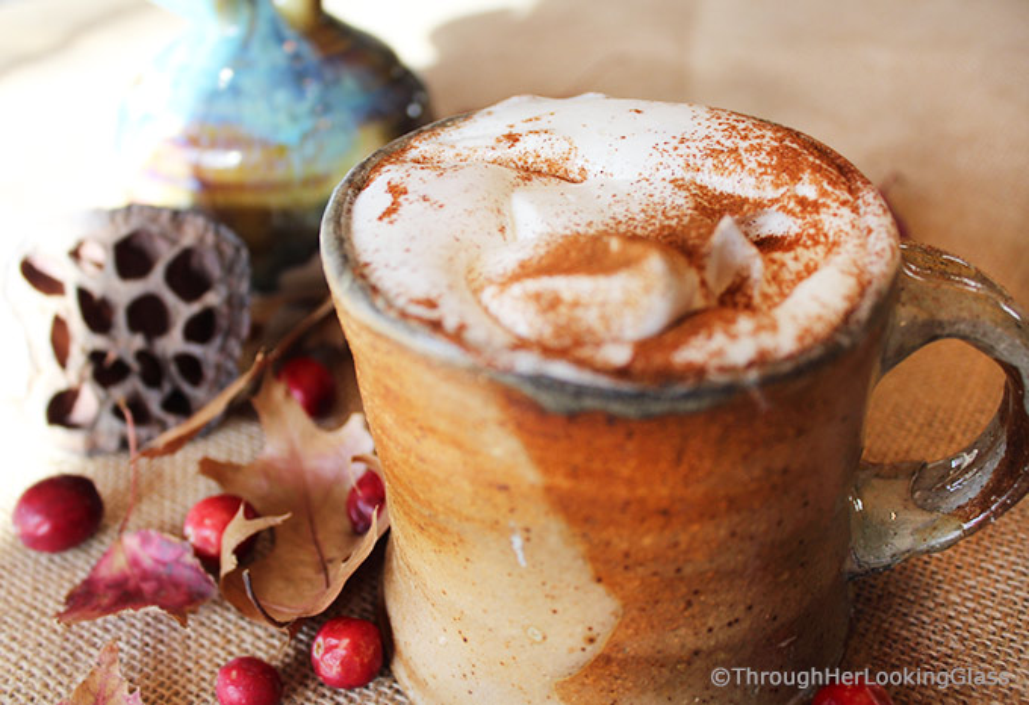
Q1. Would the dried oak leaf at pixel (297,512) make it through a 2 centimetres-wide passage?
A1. No.

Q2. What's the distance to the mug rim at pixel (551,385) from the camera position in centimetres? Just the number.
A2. 20

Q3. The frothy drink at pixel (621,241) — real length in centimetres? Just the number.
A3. 8

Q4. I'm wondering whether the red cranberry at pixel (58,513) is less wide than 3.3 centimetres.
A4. Yes.

